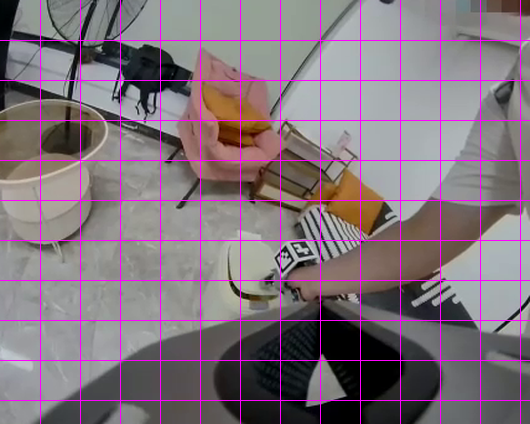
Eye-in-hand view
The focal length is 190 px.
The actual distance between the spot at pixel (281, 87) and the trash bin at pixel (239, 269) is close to 168.9 cm.
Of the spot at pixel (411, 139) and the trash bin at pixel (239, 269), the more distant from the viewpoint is the spot at pixel (411, 139).
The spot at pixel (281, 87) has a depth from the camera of 159.3 cm.
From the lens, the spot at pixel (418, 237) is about 23.7 cm away.
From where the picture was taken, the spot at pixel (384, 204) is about 146.7 cm away.
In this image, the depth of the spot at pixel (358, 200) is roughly 132.3 cm.
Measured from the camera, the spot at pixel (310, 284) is 40.4 cm away.
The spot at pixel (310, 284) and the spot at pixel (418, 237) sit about 25.5 cm from each other.
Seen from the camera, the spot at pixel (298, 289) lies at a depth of 43.2 cm.
